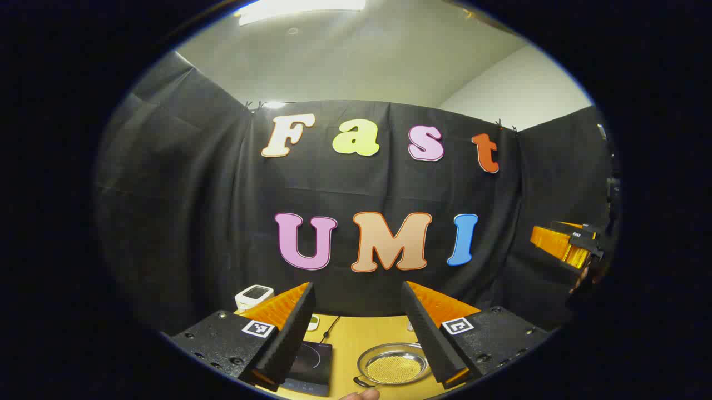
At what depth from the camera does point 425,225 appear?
2.288ft

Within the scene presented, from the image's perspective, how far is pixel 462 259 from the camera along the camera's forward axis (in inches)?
27.16

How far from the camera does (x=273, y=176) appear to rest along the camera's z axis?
77.5 cm

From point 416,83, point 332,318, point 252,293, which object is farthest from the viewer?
point 416,83

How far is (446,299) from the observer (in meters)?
0.100

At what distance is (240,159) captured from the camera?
79.7 cm

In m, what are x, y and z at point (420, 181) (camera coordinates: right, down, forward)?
(0.273, -0.105, 0.720)

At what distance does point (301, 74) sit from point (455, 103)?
1.460 m

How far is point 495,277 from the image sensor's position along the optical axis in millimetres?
692

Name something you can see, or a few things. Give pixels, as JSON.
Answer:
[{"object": "black induction cooktop", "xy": [308, 361]}, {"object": "cable", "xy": [327, 332]}, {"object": "small dark handle", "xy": [361, 383]}, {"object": "pot", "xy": [394, 364]}, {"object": "wooden table", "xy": [356, 339]}]

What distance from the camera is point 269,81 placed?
1243 millimetres

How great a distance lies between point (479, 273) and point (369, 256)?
1.976ft

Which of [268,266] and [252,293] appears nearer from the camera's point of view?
[252,293]

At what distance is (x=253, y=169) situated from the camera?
30.97 inches

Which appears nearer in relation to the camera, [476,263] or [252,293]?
[252,293]

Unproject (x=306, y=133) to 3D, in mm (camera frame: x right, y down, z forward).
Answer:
(-243, -387, 788)

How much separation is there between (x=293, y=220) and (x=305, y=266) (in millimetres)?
238

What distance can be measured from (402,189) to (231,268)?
0.969 meters
